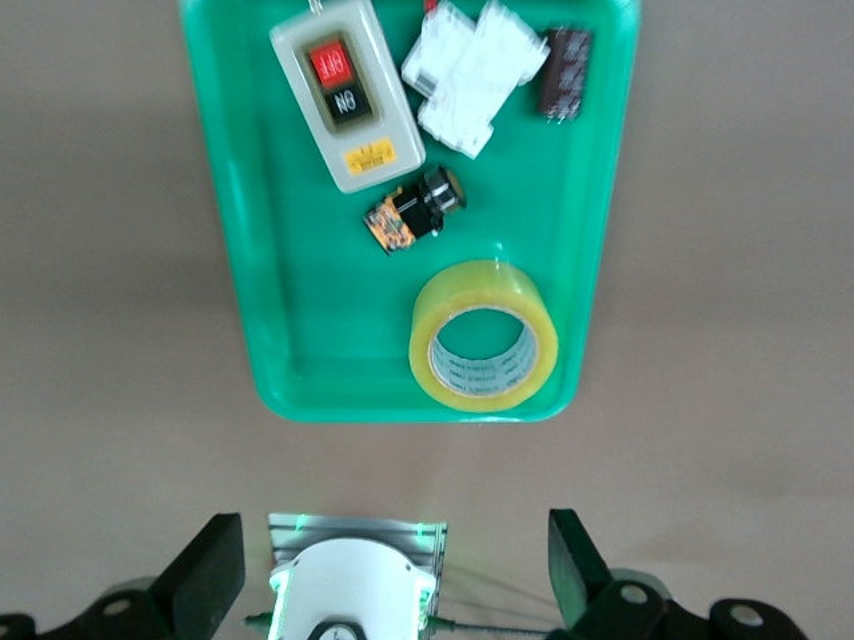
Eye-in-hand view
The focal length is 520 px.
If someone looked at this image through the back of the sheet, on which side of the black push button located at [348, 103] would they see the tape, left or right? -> left
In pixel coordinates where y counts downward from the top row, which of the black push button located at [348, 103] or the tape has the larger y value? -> the tape
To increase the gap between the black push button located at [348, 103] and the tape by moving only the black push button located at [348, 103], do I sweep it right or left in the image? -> left
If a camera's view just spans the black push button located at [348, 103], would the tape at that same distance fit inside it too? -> no
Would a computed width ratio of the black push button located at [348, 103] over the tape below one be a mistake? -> no
